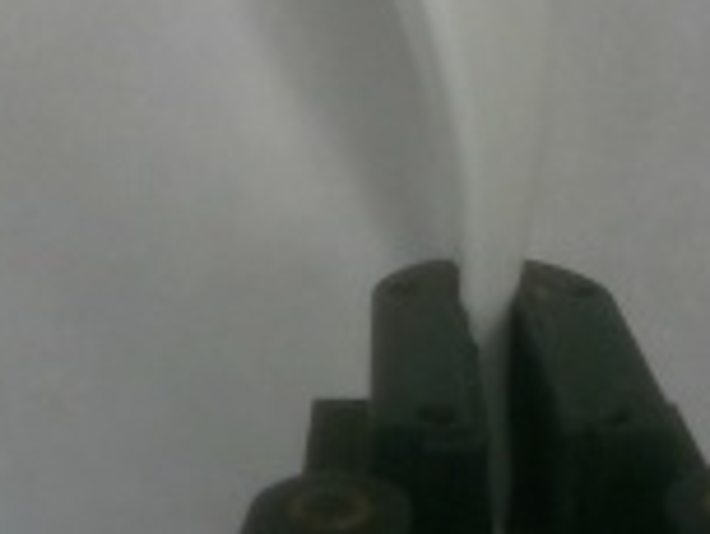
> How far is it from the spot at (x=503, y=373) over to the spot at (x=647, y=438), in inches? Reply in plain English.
distance from the spot at (x=503, y=373) to the spot at (x=647, y=438) is roughly 1.0 inches
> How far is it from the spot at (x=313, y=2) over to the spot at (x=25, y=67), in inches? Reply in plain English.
distance from the spot at (x=313, y=2) to the spot at (x=25, y=67) is roughly 1.5 inches
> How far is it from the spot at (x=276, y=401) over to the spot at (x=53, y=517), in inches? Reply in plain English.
distance from the spot at (x=276, y=401) to the spot at (x=53, y=517) is roughly 1.3 inches
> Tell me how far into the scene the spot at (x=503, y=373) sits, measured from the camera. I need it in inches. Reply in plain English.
Relative to the camera, the spot at (x=503, y=373) sits at a depth of 3.8 inches.
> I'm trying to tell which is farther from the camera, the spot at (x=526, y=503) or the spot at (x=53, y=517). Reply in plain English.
Comparing the spot at (x=53, y=517) and the spot at (x=526, y=503), the more distant object is the spot at (x=53, y=517).
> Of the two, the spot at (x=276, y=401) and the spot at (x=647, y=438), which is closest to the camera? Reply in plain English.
Of the spot at (x=276, y=401) and the spot at (x=647, y=438), the one in front from the camera's view is the spot at (x=647, y=438).
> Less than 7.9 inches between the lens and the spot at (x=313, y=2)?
yep
